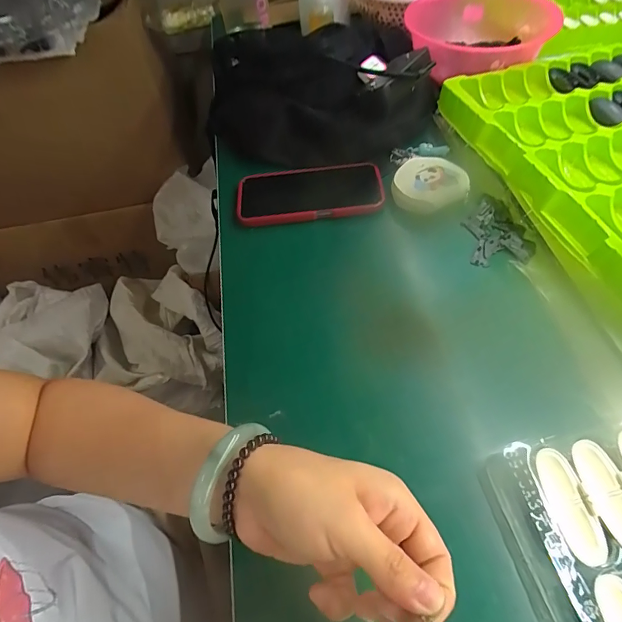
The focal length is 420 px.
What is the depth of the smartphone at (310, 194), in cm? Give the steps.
Edge pixels: (236, 203), (383, 187)
Actual size across the view ≈ 17.4 cm
Apparent size = sqrt((383 - 236)^2 + (203 - 187)^2) = 148 px
Depth = focal length * actual size / apparent size = 420 * 17.4 / 148 = 49.4 cm
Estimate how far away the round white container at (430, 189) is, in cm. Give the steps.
Edge pixels: (391, 185), (470, 185)
Actual size across the view ≈ 8.8 cm
Apparent size = 470 - 391 = 79 px
Depth = focal length * actual size / apparent size = 420 * 8.8 / 79 = 46.8 cm
